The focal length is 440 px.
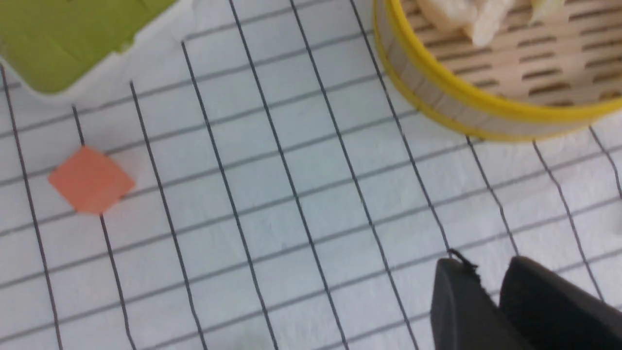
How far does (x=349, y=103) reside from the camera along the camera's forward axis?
0.354 m

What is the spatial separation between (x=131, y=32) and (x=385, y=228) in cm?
22.4

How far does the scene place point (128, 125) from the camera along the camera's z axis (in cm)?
34.6

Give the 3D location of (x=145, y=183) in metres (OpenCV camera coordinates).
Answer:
(-0.130, 0.002, 0.337)

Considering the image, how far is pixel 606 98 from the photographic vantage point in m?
0.332

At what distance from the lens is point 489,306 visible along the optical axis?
0.303 feet

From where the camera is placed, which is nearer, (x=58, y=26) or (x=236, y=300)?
(x=58, y=26)

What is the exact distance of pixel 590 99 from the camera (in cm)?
32.4

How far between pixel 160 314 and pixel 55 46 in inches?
7.53

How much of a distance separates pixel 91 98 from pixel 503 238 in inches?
12.69

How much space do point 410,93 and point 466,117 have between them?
0.154 feet

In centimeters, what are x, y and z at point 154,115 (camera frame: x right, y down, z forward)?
(-12.6, -5.2, 34.8)

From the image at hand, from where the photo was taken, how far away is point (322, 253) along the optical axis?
330mm

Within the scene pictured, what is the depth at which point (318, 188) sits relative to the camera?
34.0 centimetres

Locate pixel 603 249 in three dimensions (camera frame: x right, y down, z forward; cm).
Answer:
(22.1, 5.3, 33.7)

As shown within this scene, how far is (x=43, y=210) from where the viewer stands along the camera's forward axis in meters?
0.332

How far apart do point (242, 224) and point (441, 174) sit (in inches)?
6.27

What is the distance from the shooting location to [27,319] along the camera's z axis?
31.6 cm

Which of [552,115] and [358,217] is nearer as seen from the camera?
[552,115]

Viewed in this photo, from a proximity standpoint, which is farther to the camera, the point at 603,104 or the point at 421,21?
the point at 421,21

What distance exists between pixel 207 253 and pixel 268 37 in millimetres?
182
